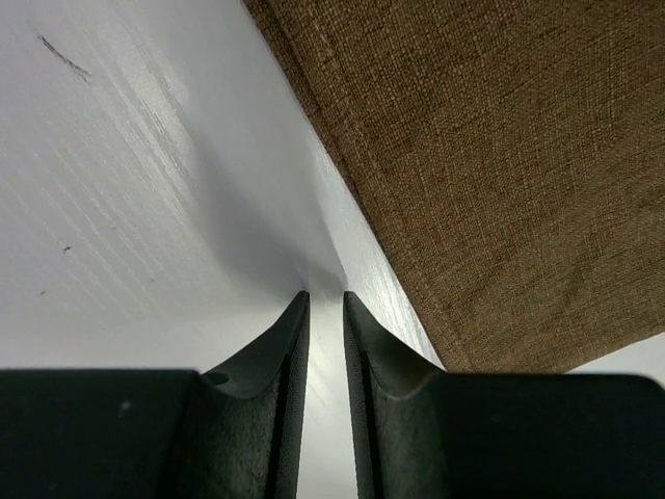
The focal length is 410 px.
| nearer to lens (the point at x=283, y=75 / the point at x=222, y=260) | the point at x=283, y=75 |
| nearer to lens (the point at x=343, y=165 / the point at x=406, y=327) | the point at x=343, y=165 |
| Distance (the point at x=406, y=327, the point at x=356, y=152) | 8.3cm |
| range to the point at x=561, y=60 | 11.1cm |
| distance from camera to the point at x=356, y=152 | 11.6cm |
